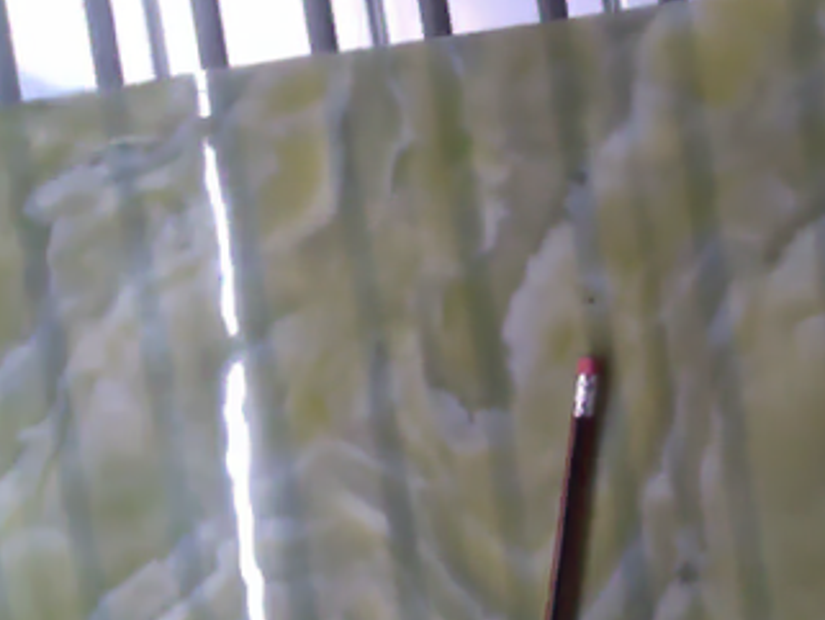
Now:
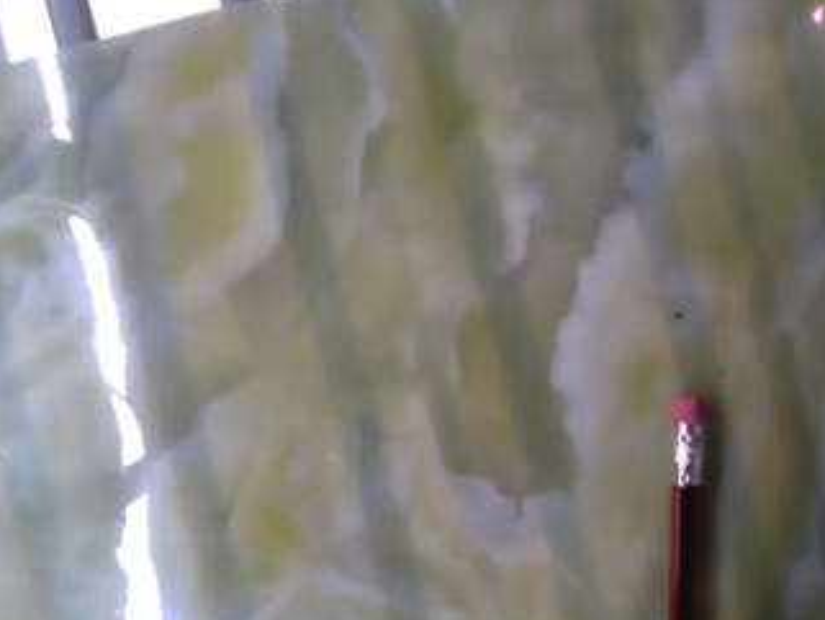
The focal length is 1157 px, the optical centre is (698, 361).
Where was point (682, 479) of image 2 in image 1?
[578, 412]
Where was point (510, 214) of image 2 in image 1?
[486, 217]
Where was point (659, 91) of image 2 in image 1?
[595, 146]
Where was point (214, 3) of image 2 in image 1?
[306, 51]
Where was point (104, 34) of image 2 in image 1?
[233, 63]
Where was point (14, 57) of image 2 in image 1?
[173, 72]
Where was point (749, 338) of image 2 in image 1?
[637, 321]
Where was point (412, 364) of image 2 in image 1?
[412, 310]
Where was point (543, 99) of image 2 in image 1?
[517, 141]
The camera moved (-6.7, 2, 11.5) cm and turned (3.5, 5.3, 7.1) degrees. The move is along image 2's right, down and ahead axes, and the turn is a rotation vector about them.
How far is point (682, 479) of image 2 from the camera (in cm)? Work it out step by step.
Match in image 1: (578, 412)
Lens distortion: small
Corrected for the turn = (578, 412) rotated by (-3.5, -5.3, -7.1) degrees = (480, 506)
Disparity in x = 480 − 682 = -202 px
Pixels from centre = 480 − 698 = -218 px
Depth = (focal length × move right − pixels from centre × move ahead) / disparity = (1157 × (-6.7) − (-218) × 11.5) / (-202) = (-7751.9 − (-2507)) / (-202) = -5244.9 / (-202) = 26.0 cm
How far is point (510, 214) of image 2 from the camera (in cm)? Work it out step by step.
Match in image 1: (486, 217)
Lens distortion: small
Corrected for the turn = (486, 217) rotated by (-3.5, -5.3, -7.1) degrees = (363, 320)
Disparity in x = 363 − 510 = -147 px
Pixels from centre = 363 − 698 = -335 px
Depth = (focal length × move right − pixels from centre × move ahead) / disparity = (1157 × (-6.7) − (-335) × 11.5) / (-147) = (-7751.9 − (-3852.5)) / (-147) = -3899.4 / (-147) = 26.5 cm
